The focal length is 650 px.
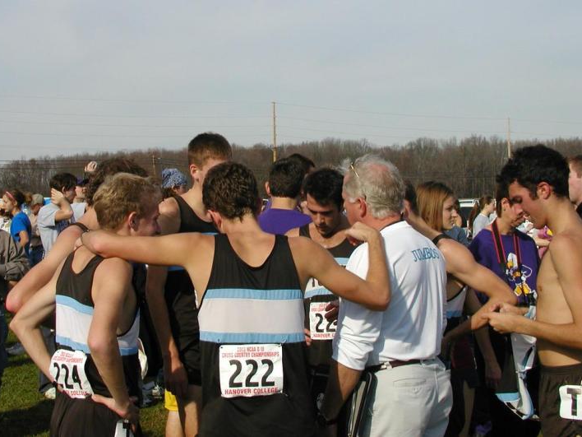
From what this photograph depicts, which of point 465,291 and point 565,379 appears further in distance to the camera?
point 465,291

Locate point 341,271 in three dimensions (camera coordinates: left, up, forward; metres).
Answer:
(-0.23, -0.24, 2.97)

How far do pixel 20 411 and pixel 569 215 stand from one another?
612cm

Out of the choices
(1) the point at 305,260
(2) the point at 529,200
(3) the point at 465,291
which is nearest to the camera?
(1) the point at 305,260

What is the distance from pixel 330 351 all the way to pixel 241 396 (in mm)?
1436

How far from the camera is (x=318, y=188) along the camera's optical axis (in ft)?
14.7

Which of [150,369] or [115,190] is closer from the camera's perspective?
[115,190]

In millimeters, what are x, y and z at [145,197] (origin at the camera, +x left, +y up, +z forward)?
(757, 107, 3371)

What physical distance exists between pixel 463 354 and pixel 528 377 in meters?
0.43

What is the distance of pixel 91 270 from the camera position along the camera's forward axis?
3.13 metres

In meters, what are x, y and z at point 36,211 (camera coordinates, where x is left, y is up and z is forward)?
(5.21, 0.15, 13.30)

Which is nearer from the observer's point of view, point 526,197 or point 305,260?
point 305,260

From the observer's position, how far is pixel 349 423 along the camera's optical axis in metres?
3.07

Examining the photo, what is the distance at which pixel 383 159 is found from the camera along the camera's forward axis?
340 centimetres

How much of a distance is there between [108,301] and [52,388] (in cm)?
510

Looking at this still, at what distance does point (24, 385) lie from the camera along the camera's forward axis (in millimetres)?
8122

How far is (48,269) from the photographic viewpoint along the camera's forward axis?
12.1 ft

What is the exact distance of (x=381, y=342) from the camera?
3.11 m

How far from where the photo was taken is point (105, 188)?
334 centimetres

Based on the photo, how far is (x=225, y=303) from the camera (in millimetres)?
2899

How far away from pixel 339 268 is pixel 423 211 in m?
2.40

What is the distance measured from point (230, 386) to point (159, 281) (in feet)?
4.70

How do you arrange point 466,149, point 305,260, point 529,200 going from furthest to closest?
point 466,149 > point 529,200 > point 305,260
